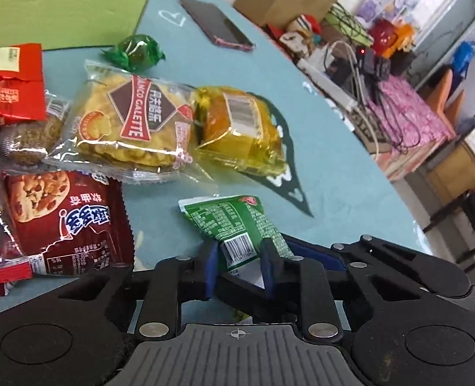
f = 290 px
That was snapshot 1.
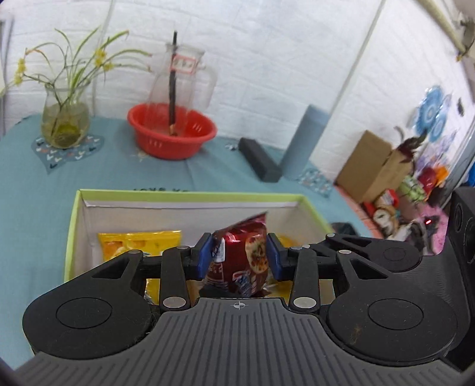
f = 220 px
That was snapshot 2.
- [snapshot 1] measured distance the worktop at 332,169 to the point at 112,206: 24.3 cm.
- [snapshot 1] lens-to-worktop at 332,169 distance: 30.8 cm.
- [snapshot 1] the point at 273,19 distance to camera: 74.0 cm.
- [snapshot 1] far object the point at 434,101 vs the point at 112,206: The point at 434,101.
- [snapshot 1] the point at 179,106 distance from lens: 19.6 cm.
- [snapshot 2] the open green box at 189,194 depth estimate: 22.1 cm.
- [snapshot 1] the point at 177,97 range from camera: 20.5 cm.
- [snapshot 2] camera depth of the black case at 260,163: 47.8 cm.
